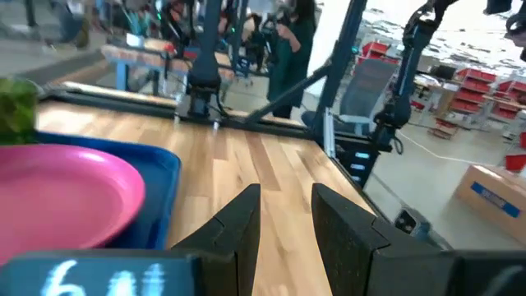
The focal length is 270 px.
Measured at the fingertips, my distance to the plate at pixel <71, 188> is 0.386 meters.
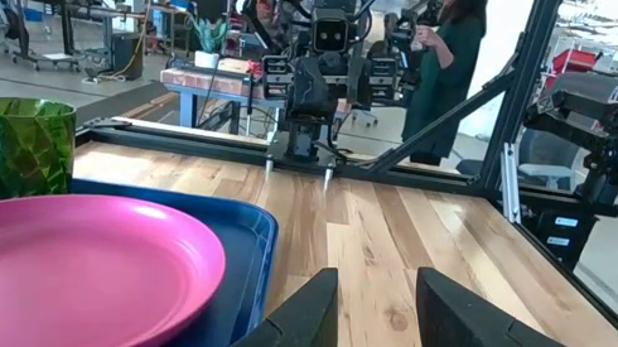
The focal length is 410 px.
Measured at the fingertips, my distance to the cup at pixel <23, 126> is 0.442 meters.
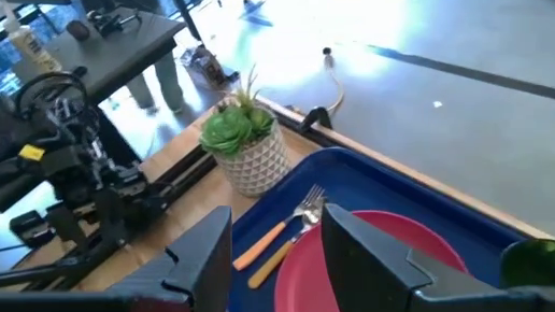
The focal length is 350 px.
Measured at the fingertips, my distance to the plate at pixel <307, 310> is 0.436 meters.
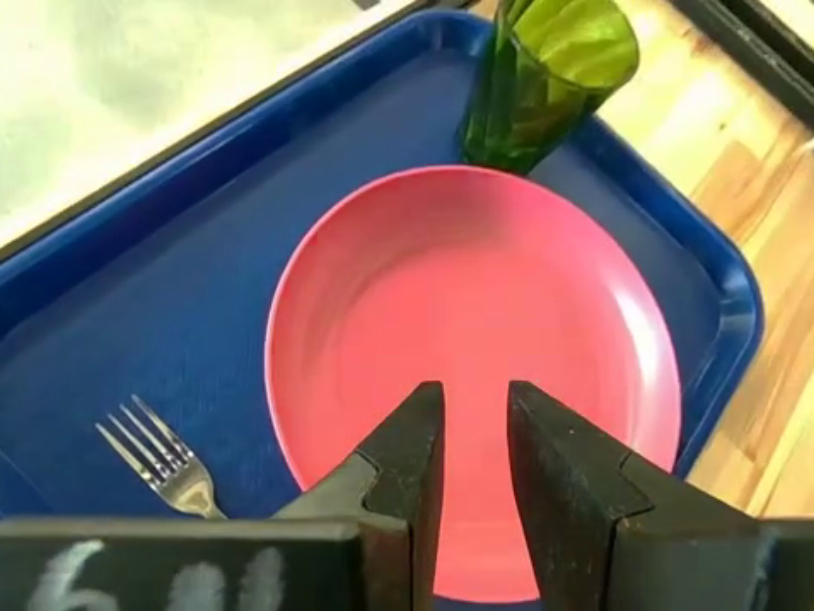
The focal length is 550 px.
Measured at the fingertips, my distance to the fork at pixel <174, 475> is 0.230 meters.
